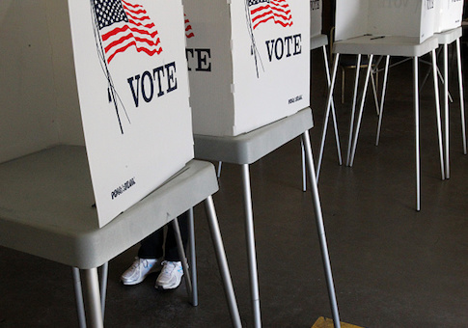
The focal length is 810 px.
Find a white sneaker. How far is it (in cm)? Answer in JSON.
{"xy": [139, 270], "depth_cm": 374.8}
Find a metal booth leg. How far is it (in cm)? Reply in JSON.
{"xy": [417, 128], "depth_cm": 437.9}
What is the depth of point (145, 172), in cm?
241.0
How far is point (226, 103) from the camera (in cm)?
272.5
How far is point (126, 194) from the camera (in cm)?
235.8
